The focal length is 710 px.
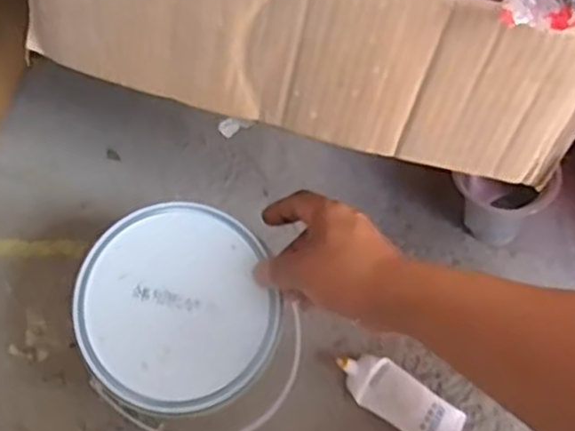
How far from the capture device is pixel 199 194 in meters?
0.735

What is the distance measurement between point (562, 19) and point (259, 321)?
11.26 inches

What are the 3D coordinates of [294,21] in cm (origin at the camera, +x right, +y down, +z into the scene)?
(0.4, -12.2, 44.3)

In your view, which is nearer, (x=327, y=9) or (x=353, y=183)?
(x=327, y=9)

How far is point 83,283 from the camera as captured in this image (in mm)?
535

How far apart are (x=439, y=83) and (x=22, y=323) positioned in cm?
46.5

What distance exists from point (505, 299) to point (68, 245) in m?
0.465

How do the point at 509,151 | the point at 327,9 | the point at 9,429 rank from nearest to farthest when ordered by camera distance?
the point at 327,9
the point at 509,151
the point at 9,429

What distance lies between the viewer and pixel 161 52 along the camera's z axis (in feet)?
1.558

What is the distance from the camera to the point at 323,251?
1.586ft

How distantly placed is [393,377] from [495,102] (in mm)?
321

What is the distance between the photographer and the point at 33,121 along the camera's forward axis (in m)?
0.733

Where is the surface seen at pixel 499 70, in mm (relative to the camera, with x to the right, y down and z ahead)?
(130, -90, 444)

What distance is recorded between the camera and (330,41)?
1.465 ft

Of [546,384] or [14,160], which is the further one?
[14,160]

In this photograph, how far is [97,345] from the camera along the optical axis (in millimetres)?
525

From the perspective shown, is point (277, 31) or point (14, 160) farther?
point (14, 160)

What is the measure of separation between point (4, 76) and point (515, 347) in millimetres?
546

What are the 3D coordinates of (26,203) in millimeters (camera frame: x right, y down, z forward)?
(-267, -12, 715)

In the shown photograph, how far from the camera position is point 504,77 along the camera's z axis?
448mm

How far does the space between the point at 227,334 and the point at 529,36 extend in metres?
0.288

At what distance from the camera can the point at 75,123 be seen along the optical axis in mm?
738

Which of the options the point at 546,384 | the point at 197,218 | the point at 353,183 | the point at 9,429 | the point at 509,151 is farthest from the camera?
the point at 353,183
